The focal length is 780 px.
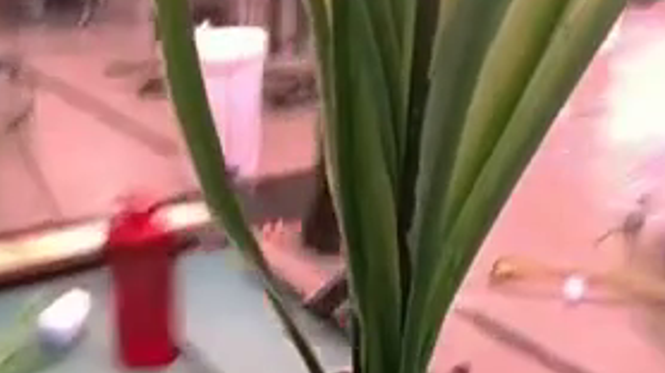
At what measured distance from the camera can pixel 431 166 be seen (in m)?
0.094

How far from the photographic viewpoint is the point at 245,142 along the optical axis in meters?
3.580

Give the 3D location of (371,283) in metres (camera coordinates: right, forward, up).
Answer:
(0.005, 0.095, -0.012)

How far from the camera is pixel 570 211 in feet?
11.503

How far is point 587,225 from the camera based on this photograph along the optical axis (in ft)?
10.949

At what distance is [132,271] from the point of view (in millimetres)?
574

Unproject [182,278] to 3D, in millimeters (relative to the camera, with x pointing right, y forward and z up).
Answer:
(-144, 732, -89)

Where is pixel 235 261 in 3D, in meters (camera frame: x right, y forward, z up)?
(-0.098, 0.773, -0.077)

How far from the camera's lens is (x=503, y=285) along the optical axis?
9.190 ft

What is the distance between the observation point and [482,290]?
9.033 ft

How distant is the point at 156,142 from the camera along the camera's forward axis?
12.749 ft

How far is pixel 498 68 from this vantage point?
0.096m

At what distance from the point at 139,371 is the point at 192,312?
0.098 m
